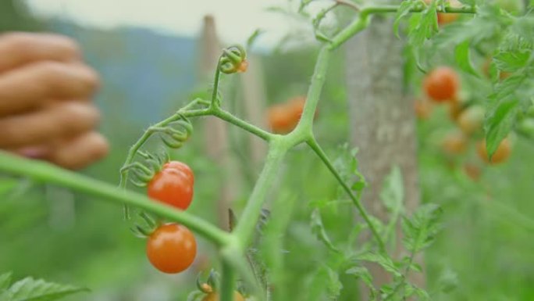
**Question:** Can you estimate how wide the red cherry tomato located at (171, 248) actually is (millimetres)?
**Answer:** Around 24 millimeters

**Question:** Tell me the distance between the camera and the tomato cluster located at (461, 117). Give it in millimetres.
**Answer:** Around 1062 millimeters

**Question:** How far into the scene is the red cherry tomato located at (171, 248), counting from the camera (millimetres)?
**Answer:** Around 572 millimeters

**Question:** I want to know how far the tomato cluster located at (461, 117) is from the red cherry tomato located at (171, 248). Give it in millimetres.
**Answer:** Around 542 millimeters

